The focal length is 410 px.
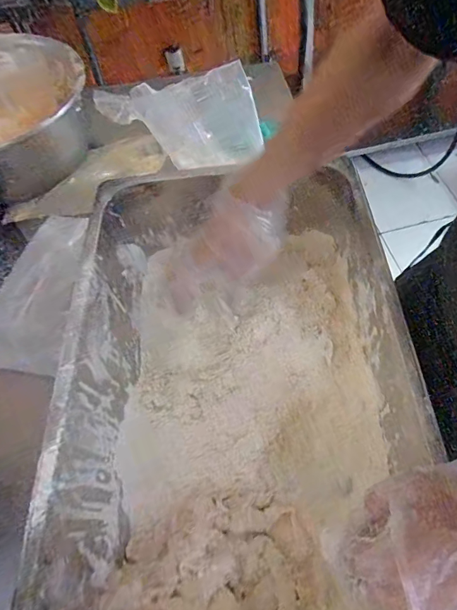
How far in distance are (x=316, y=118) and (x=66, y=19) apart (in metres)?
1.191

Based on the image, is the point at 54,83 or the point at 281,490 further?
the point at 54,83

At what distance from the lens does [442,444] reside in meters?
0.305

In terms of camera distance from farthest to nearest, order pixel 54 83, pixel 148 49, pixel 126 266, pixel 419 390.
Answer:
pixel 148 49 > pixel 54 83 > pixel 126 266 > pixel 419 390

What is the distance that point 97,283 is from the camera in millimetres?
472

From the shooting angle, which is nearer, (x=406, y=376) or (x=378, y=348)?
(x=406, y=376)

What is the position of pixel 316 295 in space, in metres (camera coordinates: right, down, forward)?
(0.124, -0.012, 0.523)

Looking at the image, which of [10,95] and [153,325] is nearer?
[153,325]

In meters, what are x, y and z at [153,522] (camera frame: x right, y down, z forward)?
(-0.066, 0.215, 0.435)

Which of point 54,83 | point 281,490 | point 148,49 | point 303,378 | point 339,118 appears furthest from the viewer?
point 148,49

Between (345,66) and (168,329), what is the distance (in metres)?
0.381

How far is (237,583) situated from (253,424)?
15.1 cm

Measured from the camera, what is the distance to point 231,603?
0.383 metres

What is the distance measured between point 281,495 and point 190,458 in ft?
0.354

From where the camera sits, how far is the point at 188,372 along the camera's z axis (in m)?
0.530

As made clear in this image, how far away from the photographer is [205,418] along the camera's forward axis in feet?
1.613

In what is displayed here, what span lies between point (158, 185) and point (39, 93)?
1.517ft

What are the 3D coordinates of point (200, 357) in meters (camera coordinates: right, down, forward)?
(-0.027, 0.067, 0.541)

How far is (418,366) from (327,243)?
0.266m

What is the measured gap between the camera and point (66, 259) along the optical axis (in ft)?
1.942

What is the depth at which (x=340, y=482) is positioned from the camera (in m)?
0.439

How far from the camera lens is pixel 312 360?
1.616ft

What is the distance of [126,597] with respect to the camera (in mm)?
389
